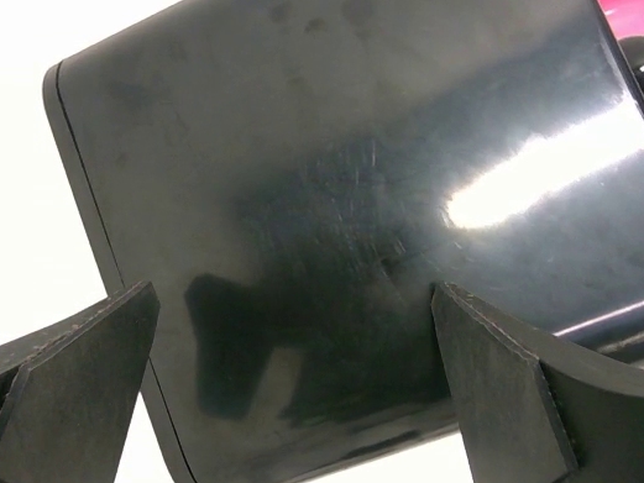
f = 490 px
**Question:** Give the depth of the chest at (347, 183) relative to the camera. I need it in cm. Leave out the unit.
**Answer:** 16.0

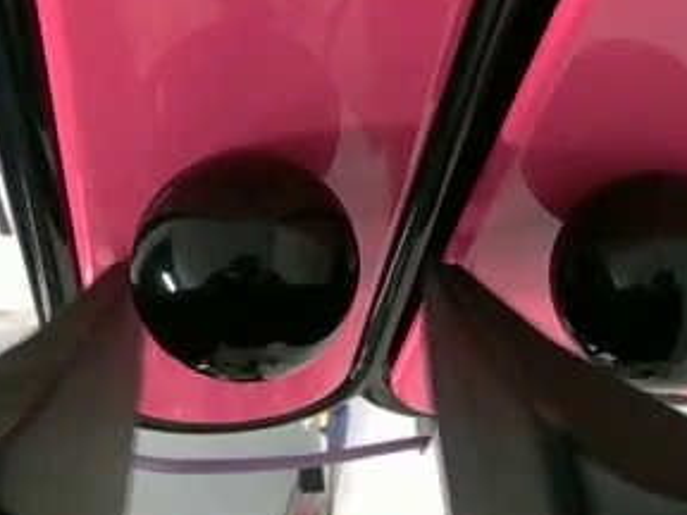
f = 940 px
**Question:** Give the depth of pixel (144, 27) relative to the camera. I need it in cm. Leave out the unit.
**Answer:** 10.5

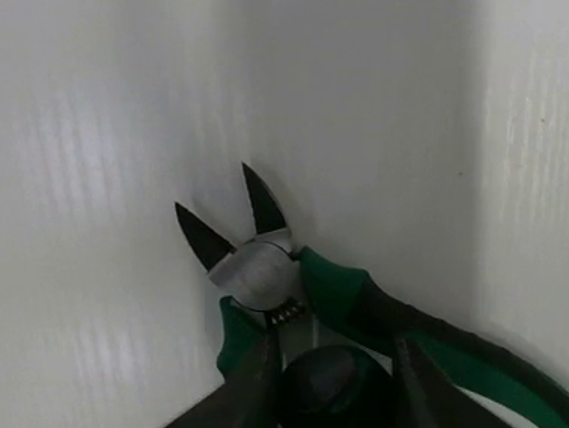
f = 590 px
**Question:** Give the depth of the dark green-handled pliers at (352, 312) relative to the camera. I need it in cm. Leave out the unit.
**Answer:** 14.9

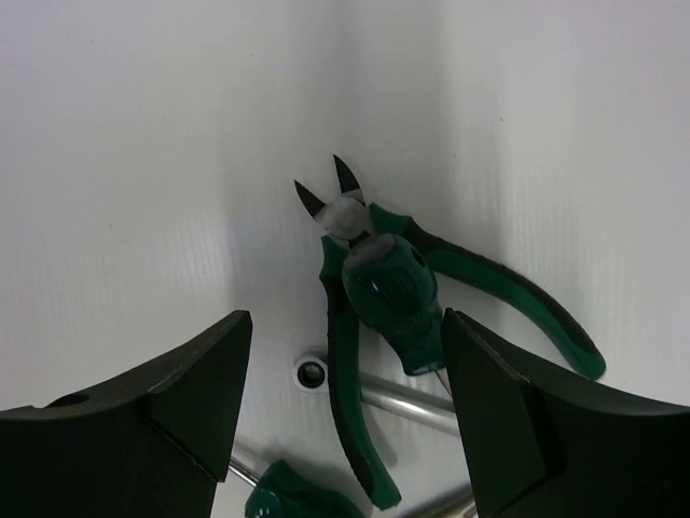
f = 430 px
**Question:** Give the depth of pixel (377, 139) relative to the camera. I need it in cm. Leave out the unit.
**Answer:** 18.5

